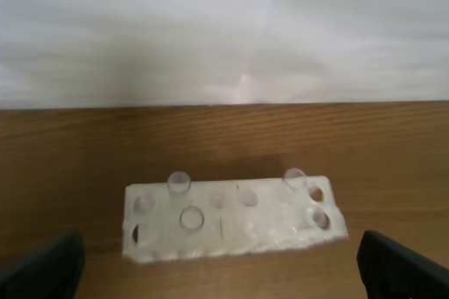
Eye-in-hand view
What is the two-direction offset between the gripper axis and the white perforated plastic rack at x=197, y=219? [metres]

0.022 m left and 0.084 m down.

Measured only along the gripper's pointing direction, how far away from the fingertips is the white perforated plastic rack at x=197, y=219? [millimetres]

108 mm.

